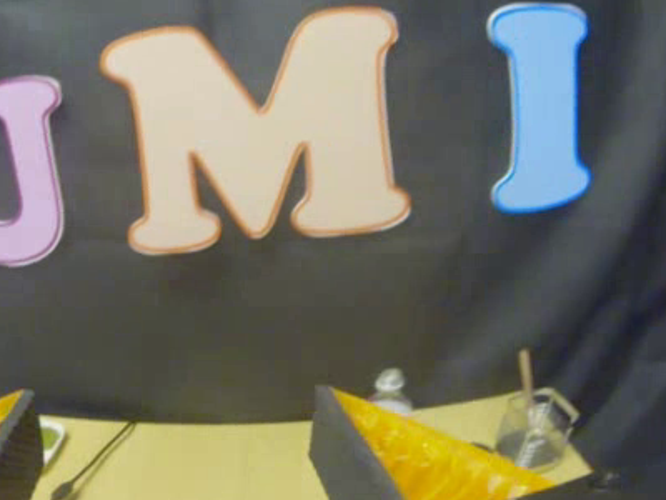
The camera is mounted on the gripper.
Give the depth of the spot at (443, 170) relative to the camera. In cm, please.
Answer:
68 cm.
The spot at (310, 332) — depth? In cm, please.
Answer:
75 cm.
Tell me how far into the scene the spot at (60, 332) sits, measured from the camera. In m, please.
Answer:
0.72 m.
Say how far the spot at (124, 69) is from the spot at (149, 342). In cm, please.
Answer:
44 cm.
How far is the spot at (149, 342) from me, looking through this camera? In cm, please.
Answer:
74 cm.
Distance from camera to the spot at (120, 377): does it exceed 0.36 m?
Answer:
Yes.
